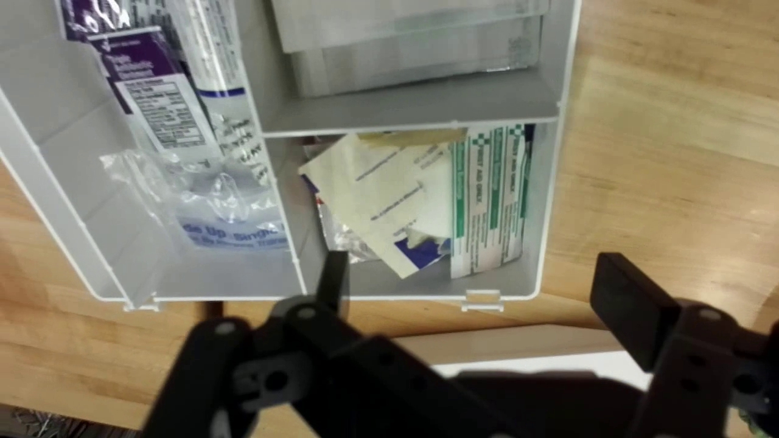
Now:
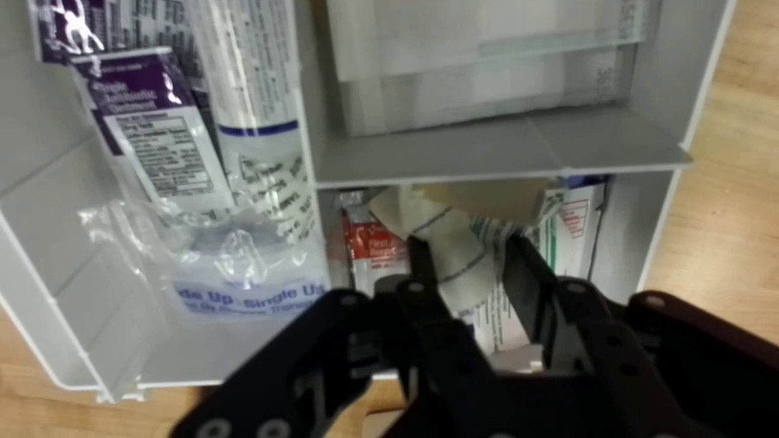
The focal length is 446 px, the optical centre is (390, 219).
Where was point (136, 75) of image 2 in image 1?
[136, 49]
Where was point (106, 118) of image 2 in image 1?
[117, 83]
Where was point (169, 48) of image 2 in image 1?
[159, 27]
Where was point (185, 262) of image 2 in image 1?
[186, 201]
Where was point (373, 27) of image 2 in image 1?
[308, 9]
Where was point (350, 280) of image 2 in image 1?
[317, 219]
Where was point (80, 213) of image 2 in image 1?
[102, 159]
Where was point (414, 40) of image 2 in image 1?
[341, 19]
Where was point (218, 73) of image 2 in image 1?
[190, 48]
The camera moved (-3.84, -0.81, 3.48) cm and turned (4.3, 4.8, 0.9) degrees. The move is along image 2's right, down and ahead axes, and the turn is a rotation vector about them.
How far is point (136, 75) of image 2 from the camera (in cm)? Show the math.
Same point in image 1: (136, 49)
Lens distortion: small
Corrected for the turn = (136, 49) rotated by (-4.3, -4.8, -0.9) degrees = (89, 83)
Parallax in x = 89 − 136 = -47 px
Pixels from centre = 89 − 390 = -301 px
Depth = (focal length × move right − pixels from centre × move ahead) ÷ parallax = (446 × (-3.84) − (-301) × 3.48) ÷ (-47) = (-1712.64 − (-1047.48)) ÷ (-47) = -665.16 ÷ (-47) = 14.2 cm
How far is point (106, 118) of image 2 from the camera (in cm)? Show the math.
Same point in image 1: (117, 83)
Lens distortion: small
Corrected for the turn = (117, 83) rotated by (-4.3, -4.8, -0.9) degrees = (67, 117)
Parallax in x = 67 − 106 = -39 px
Pixels from centre = 67 − 390 = -323 px
Depth = (focal length × move right − pixels from centre × move ahead) ÷ parallax = (446 × (-3.84) − (-323) × 3.48) ÷ (-39) = (-1712.64 − (-1124.04)) ÷ (-39) = -588.6 ÷ (-39) = 15.1 cm
